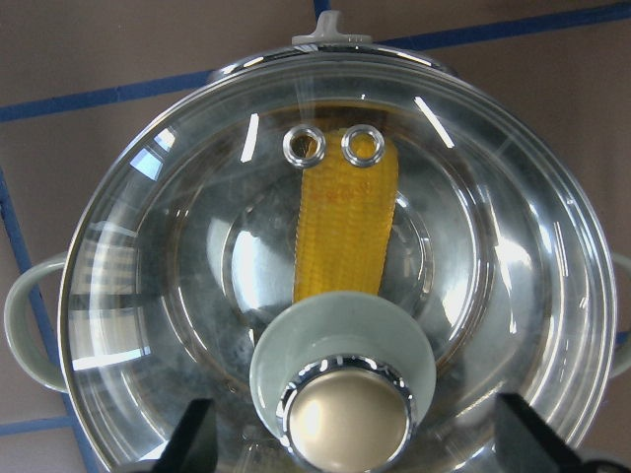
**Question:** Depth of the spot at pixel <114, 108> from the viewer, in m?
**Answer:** 0.302m

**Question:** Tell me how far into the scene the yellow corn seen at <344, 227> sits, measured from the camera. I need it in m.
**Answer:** 0.229m

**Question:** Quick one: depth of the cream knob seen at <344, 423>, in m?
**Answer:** 0.139m

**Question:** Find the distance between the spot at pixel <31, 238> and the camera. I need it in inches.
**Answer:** 12.8in

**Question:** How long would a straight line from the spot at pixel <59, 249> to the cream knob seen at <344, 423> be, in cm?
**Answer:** 27.7cm

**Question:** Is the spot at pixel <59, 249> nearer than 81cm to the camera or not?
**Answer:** Yes

